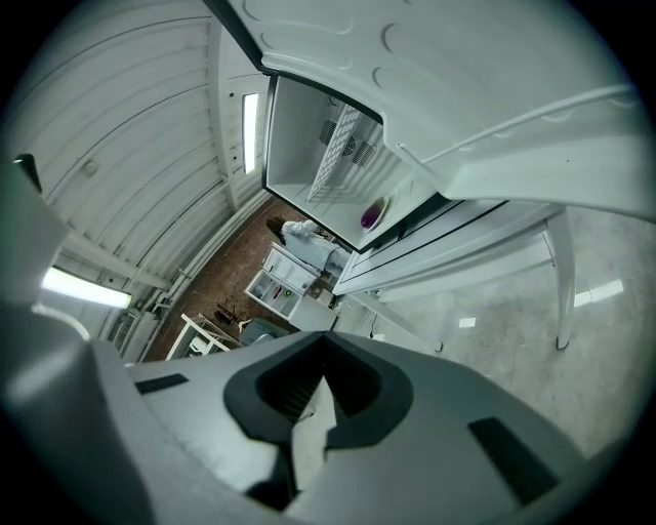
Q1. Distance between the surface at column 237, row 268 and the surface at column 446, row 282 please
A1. The distance is about 319 cm.

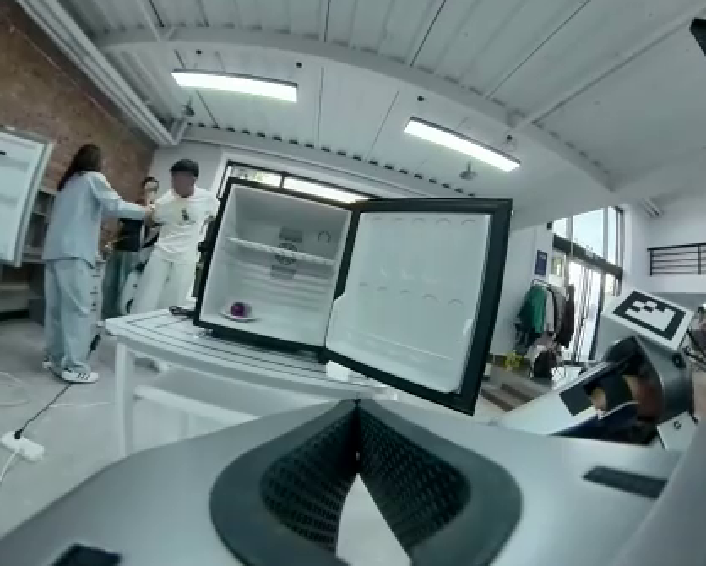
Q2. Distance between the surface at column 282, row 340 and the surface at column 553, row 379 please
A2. The distance is about 463 cm.

